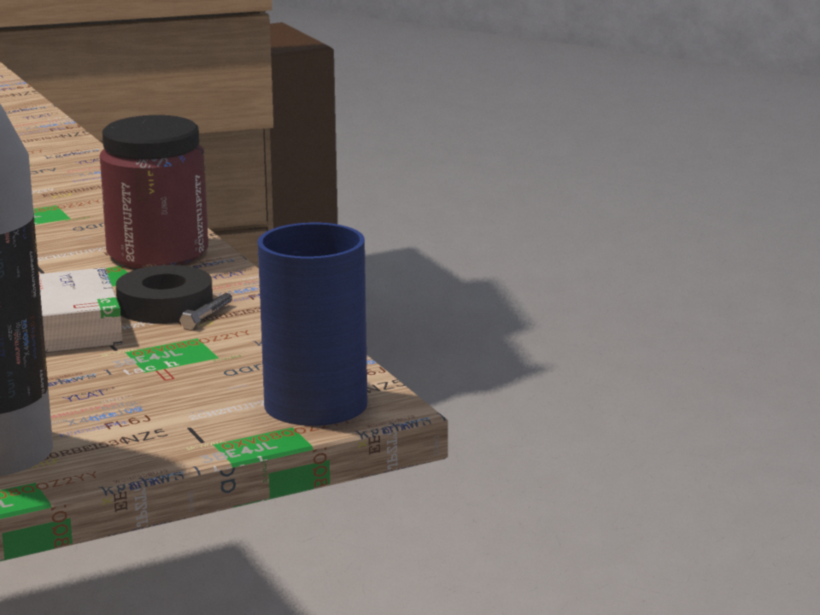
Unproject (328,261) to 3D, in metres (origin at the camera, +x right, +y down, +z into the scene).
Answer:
(-0.050, -0.028, 1.179)

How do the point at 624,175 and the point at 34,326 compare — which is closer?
the point at 34,326

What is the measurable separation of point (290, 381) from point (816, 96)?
11.444ft

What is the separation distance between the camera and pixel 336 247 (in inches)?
48.69

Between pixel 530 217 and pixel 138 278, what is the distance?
234.8 centimetres

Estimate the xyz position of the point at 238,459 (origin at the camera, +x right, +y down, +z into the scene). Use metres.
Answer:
(-0.104, 0.092, 1.173)

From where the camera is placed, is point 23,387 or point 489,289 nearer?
point 23,387

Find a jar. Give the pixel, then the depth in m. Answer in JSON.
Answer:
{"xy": [154, 191], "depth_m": 1.454}

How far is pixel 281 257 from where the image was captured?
1.180 m

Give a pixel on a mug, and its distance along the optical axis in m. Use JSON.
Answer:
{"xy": [313, 323], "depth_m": 1.191}

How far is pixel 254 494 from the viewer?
1.180 m

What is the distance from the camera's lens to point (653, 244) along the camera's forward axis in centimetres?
356.5

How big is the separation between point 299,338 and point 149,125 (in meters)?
0.350

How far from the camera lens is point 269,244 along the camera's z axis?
1.222 m

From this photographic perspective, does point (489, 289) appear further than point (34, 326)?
Yes

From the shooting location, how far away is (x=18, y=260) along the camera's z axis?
3.674ft

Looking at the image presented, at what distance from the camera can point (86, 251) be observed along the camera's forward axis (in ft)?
4.990

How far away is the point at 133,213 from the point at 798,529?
1340mm

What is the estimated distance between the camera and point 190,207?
1474 mm
